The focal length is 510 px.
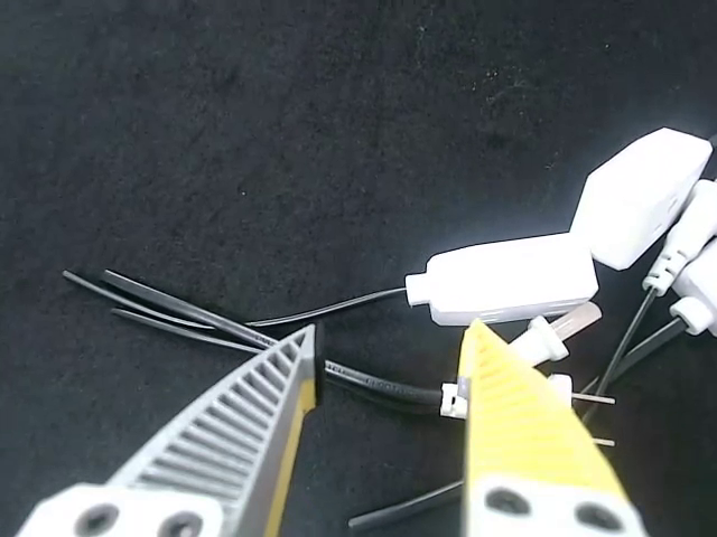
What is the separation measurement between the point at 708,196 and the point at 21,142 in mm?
254

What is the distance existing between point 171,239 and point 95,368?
53 millimetres

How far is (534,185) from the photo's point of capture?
0.191 m

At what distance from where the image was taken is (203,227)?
0.632 feet

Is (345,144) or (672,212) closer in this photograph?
(672,212)

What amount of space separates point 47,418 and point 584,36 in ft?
0.819

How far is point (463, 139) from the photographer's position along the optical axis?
0.197 metres

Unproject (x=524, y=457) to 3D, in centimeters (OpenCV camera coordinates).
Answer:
(2.8, 3.1, 8.2)

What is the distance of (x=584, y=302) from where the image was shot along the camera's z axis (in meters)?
0.158

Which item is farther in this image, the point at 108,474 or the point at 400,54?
the point at 400,54

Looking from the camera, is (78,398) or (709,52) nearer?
(78,398)

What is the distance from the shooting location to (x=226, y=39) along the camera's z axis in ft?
0.701

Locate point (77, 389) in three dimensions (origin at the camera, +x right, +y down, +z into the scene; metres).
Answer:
(-0.094, 0.045, 0.180)

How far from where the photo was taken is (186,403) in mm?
176

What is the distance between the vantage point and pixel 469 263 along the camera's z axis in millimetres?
157

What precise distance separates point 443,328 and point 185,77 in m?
0.144

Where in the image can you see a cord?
(370, 384)

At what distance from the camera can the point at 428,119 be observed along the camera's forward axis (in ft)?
0.657
